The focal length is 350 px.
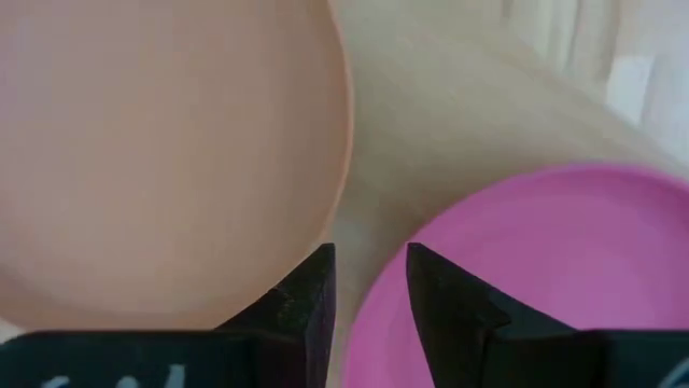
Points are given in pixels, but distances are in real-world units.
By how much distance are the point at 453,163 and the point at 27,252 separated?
7.53 inches

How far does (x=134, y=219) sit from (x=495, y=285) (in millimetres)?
173

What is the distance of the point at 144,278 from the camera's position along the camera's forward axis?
15.7cm

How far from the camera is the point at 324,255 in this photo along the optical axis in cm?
9.3

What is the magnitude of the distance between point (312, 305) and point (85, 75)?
0.143 m

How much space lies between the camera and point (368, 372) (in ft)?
0.544

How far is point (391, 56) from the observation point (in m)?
0.148

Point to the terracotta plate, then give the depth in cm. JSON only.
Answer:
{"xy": [162, 150], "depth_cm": 15.0}

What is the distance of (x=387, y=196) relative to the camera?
0.161 metres

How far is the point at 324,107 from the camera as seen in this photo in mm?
142

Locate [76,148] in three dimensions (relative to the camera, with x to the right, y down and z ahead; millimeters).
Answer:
(-114, -21, 149)

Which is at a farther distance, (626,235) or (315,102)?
(626,235)

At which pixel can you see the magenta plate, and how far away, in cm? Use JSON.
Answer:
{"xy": [538, 271], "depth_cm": 17.1}

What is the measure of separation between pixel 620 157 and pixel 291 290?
172 mm

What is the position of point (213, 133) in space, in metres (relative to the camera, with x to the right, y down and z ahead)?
(-0.055, -0.027, 0.149)

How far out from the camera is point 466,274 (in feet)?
0.273

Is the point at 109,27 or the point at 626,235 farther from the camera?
the point at 626,235

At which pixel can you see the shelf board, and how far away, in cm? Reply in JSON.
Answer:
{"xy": [453, 97], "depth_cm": 15.2}

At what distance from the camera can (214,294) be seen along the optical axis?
15.5 centimetres

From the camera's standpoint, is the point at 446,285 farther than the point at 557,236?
No
